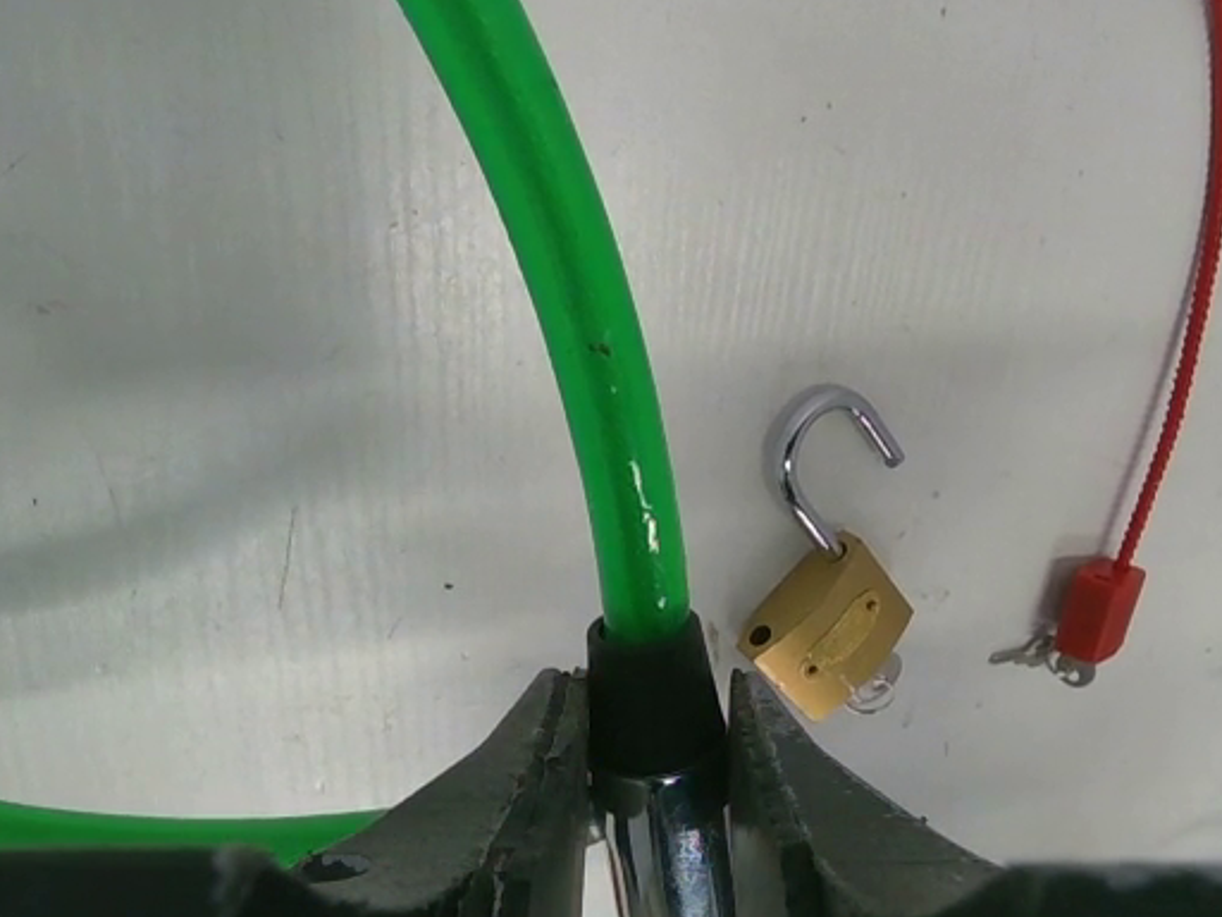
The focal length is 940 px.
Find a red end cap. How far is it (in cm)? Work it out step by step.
Location: (1103, 591)
Edge pixels: (1081, 659), (1113, 562)
Span in pixels = √((1113 - 1081)² + (659 - 562)²) = 102 px
Real span ≈ 3.7 cm
Distance = focal length · real span / span in pixels = 940 · 3.7 / 102 = 34.1 cm
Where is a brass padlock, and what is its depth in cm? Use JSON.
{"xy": [822, 636], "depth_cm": 27.2}
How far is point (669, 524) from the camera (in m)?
0.127
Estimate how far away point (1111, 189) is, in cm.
27.6
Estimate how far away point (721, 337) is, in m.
0.235
